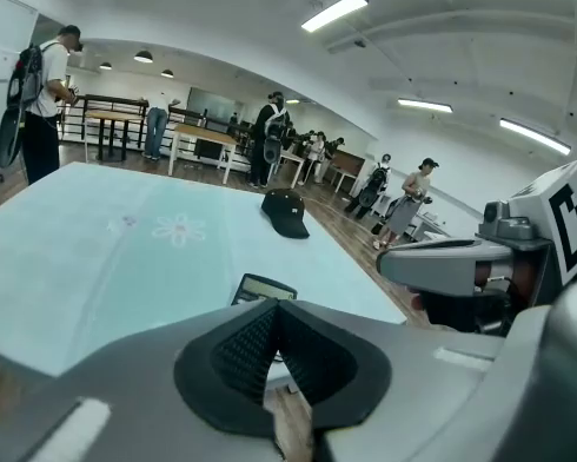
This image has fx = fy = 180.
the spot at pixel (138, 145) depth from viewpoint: 2.55 meters
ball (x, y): no ball in view
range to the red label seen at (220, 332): red label not visible
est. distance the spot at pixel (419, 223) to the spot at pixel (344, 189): 2.68 meters
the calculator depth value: 0.34 meters
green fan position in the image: not in view
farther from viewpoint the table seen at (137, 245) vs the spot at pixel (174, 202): the spot at pixel (174, 202)
